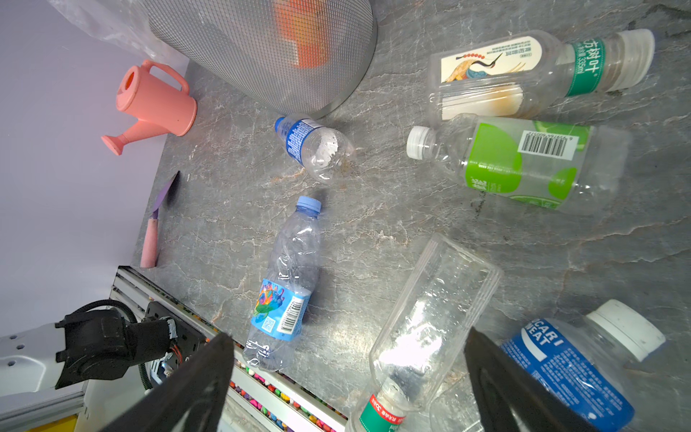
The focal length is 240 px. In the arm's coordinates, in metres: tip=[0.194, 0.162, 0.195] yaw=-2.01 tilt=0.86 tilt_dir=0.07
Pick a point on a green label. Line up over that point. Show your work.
Green label: at (379, 417)
Spot straight below the gripper: (420, 309)
Gap right in the picture ~ -0.046 m
Gap up in the picture ~ -0.087 m
Picture right, in the arm's axes = (cos(yaw), sin(yaw)) = (cos(-2.01), sin(-2.01)) = (-0.425, -0.905)
Picture up, in the arm's axes = (-sin(yaw), cos(yaw)) = (0.905, -0.425)
Move = gap right * picture right + gap up * picture up = -0.046 * (-0.425, -0.905) + (-0.087) * (0.905, -0.425) = (-0.059, 0.079) m
Goal = tip + move = (0.194, 0.162) + (-0.059, 0.079) = (0.135, 0.241) m
Length of the move = sqrt((-0.059)**2 + 0.079**2) = 0.099 m
Lined up to begin with (within 0.02 m)? 0.099 >= 0.02, so no
